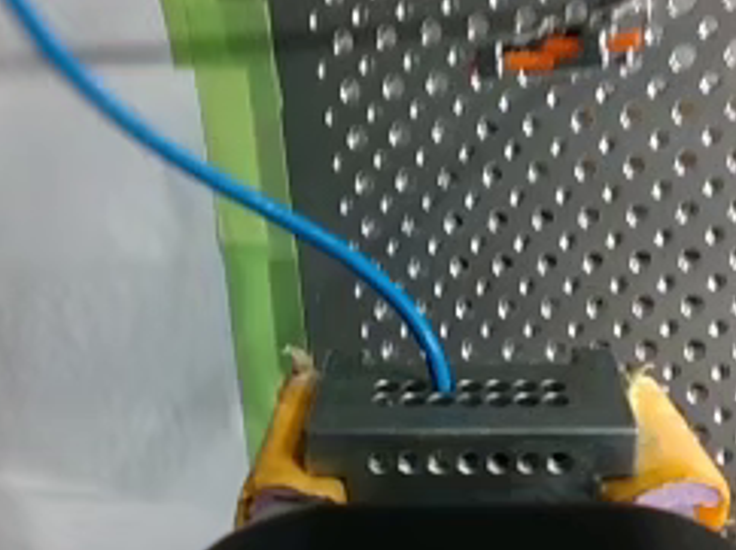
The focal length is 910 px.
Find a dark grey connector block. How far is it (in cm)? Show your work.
Pixel: (472, 420)
Opposite edges: (305, 426), (634, 426)
Span in the image = 634 - 305 = 329 px
True span ≈ 4.0 cm
Distance = focal length · true span / span in the image = 910 · 4.0 / 329 = 11.1 cm
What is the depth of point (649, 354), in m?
0.401
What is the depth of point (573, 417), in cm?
11.1
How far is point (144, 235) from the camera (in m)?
0.459
